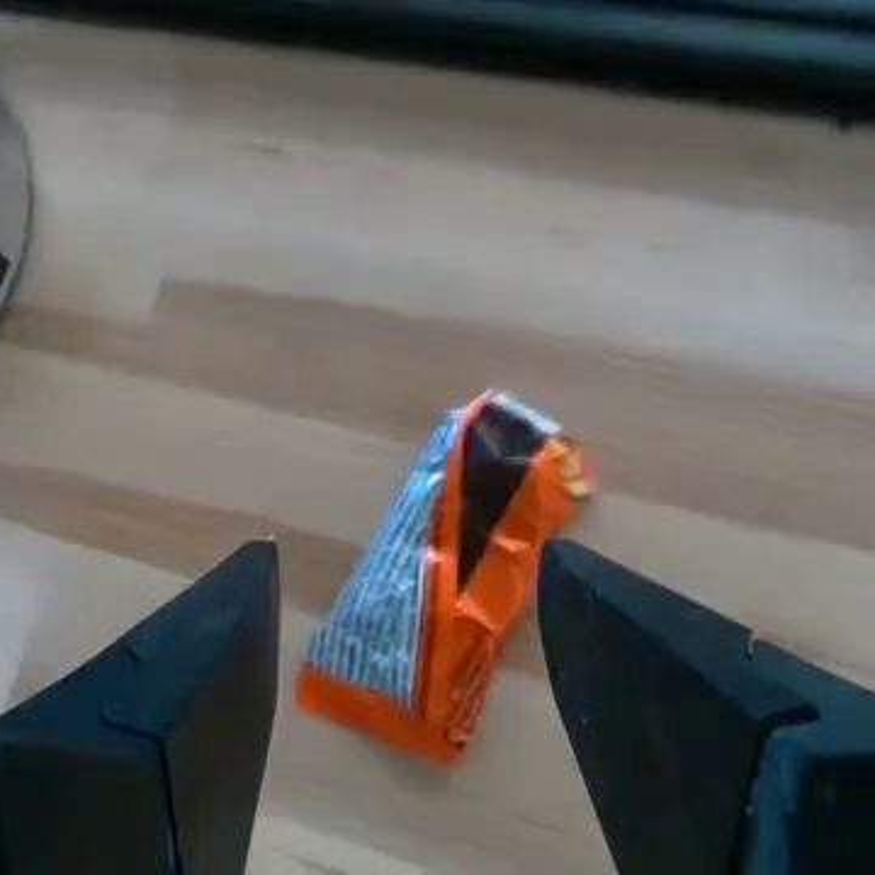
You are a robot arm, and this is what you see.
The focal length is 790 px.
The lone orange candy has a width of 3 cm.
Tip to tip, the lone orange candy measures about 8 cm.
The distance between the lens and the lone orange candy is 16 cm.
